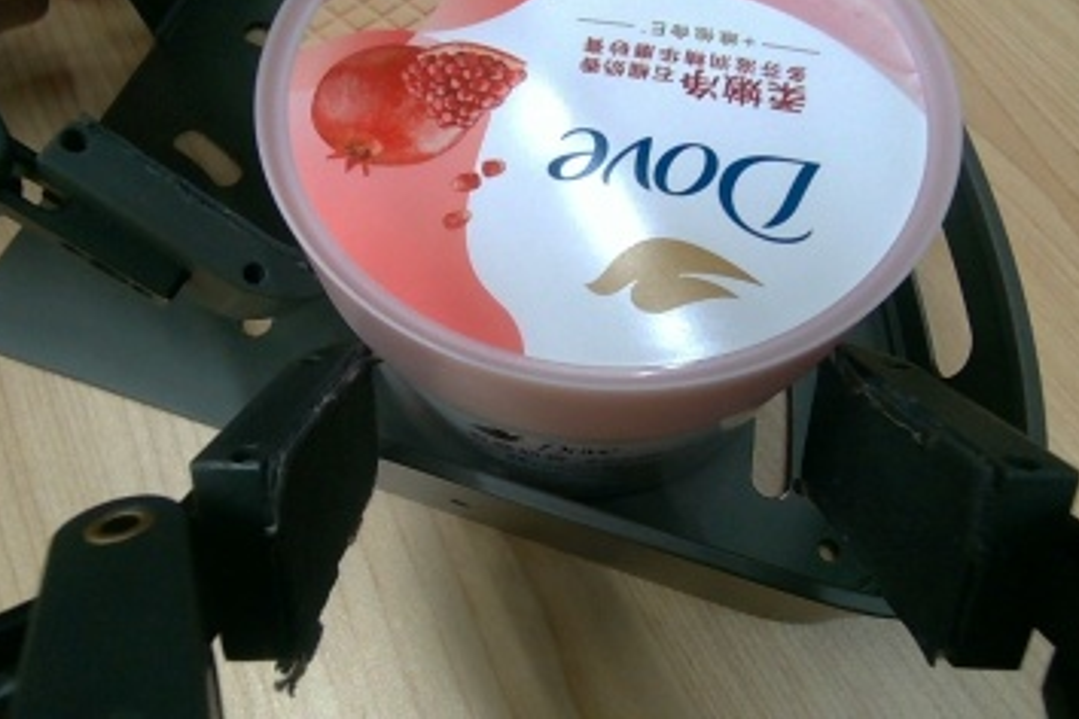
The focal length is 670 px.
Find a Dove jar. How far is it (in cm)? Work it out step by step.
Location: (611, 178)
Endpoints: (294, 230), (937, 230)
Span in the image = 937 - 294 = 643 px
Physical span ~ 8.1 cm
Depth = focal length * physical span / span in the image = 670 * 8.1 / 643 = 8.4 cm
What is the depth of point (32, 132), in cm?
18.3
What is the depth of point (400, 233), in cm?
8.4
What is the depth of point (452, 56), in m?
0.093
